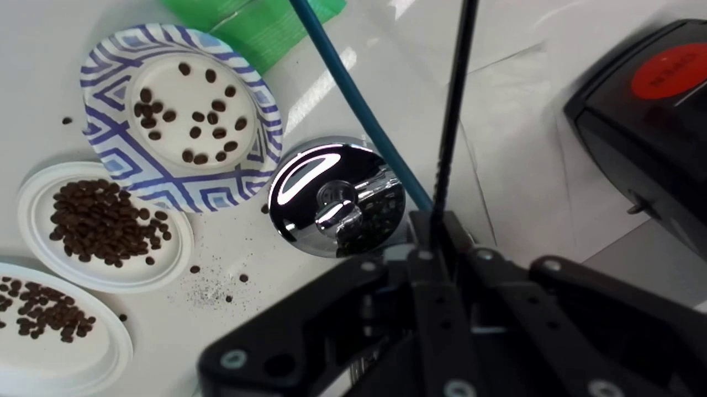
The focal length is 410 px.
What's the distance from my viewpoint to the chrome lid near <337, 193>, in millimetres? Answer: About 371 millimetres.
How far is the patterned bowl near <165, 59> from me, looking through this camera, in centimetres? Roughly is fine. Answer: About 31 centimetres.
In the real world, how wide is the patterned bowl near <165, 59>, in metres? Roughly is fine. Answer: About 0.14 metres.
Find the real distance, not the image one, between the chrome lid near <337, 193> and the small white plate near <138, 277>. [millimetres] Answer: About 227 millimetres.
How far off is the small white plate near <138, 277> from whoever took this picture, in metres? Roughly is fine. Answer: About 0.42 metres.
